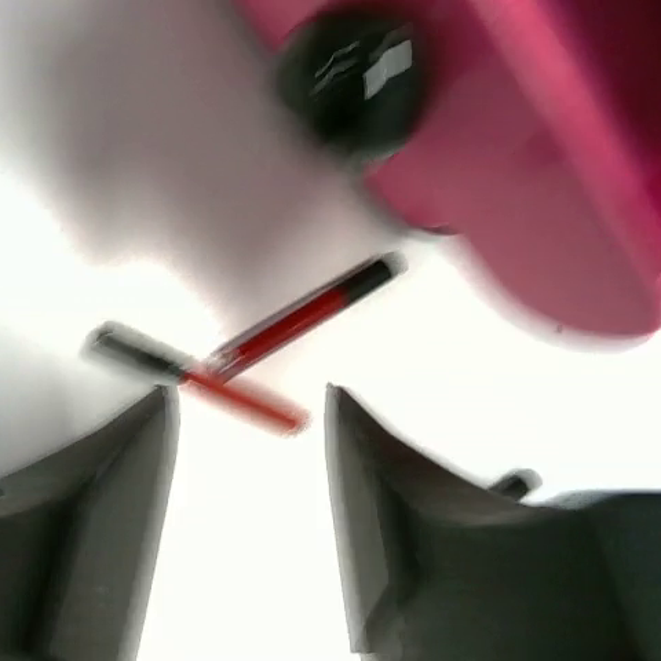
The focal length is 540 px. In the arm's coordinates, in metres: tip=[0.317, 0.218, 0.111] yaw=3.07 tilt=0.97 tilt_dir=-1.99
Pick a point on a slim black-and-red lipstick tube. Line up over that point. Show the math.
Slim black-and-red lipstick tube: at (325, 302)
Where the gripper would land: (161, 376)
Error right in the image ≈ 0.078 m
Error up in the image ≈ 0.034 m
Image right, in the arm's axes = (cos(yaw), sin(yaw)) = (cos(3.07), sin(3.07)) = (-0.997, 0.072)
Image up, in the arm's axes = (-sin(yaw), cos(yaw)) = (-0.072, -0.997)
Move = error right · image right + error up · image up = 0.078 · (-0.997, 0.072) + 0.034 · (-0.072, -0.997) = (-0.080, -0.028) m
Target = tip + move = (0.317, 0.218) + (-0.080, -0.028) = (0.237, 0.190) m
Distance to move = √((-0.080)² + (-0.028)²) = 0.085 m
Lined up to begin with (within 0.02 m)? 0.085 ≥ 0.02, so no
